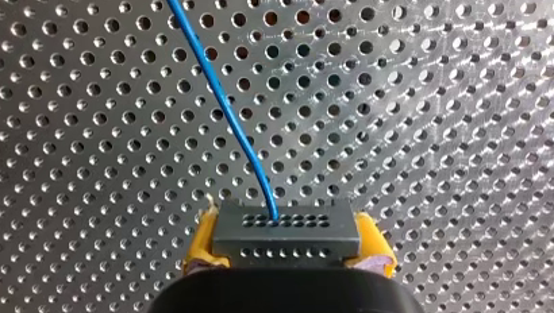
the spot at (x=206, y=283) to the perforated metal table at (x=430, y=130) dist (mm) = 240
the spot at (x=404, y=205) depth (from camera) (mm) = 303
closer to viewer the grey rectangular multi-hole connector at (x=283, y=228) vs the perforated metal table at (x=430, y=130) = grey rectangular multi-hole connector
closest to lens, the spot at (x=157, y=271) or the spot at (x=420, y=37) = spot at (x=420, y=37)
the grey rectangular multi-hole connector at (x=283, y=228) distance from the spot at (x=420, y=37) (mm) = 197
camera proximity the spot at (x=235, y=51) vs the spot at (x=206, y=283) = spot at (x=206, y=283)
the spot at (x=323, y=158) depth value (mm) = 292
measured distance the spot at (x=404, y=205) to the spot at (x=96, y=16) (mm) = 247
